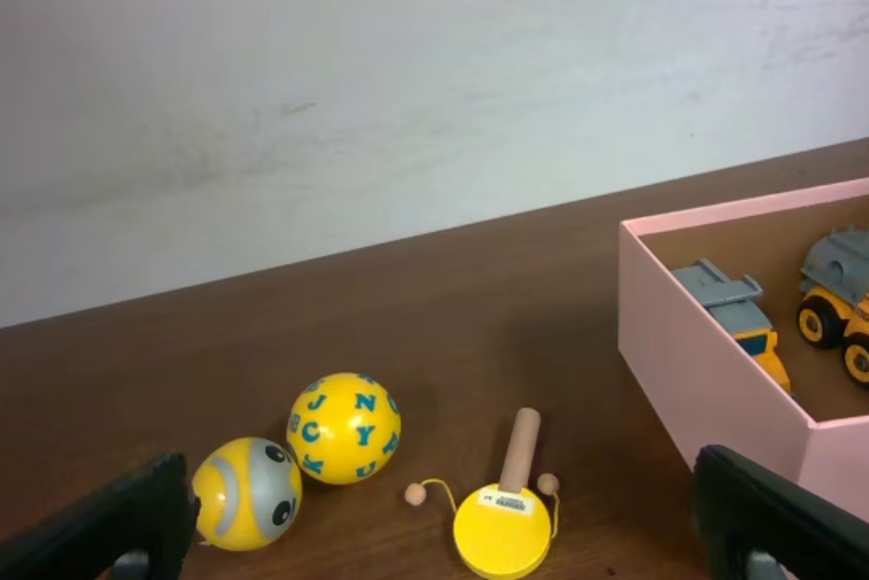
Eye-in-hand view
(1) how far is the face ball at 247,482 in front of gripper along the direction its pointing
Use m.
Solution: 0.121 m
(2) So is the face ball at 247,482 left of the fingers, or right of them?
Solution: left
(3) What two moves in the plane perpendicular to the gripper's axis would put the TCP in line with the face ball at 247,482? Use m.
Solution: left by 0.100 m, then down by 0.129 m
